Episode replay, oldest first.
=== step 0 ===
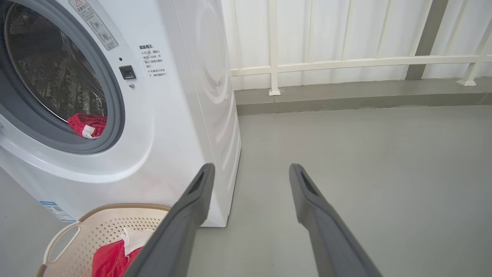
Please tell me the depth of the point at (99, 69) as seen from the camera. Approximately 32.4 centimeters.
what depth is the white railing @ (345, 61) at About 113.7 centimeters.
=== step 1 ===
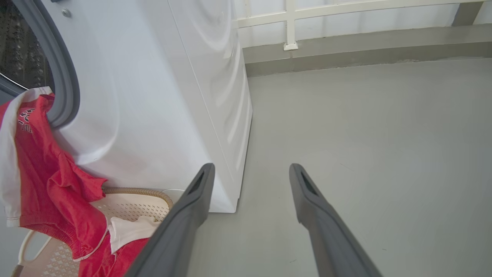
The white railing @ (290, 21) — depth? Looks like 94.3 centimeters.
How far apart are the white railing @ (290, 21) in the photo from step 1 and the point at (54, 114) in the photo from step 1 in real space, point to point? Around 103.6 centimeters, point to point.
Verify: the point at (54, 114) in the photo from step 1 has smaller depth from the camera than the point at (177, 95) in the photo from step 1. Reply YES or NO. NO
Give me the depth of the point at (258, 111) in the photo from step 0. Close to 120.3 centimeters.
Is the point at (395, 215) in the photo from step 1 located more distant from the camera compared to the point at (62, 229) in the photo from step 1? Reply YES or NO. YES
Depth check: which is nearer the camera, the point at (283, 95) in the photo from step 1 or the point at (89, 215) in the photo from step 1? The closer one is the point at (89, 215) in the photo from step 1.
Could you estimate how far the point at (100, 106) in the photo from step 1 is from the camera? About 28.6 centimeters.
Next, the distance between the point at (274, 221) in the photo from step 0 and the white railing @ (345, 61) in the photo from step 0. Roughly 108.1 centimeters in a straight line.
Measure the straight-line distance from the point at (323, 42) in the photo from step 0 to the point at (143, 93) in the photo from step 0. Estimated: 119.0 centimeters.
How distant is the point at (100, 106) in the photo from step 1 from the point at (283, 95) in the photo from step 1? approx 71.9 centimeters
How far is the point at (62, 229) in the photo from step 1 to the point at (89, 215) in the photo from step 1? Best guess: 5.2 centimeters.
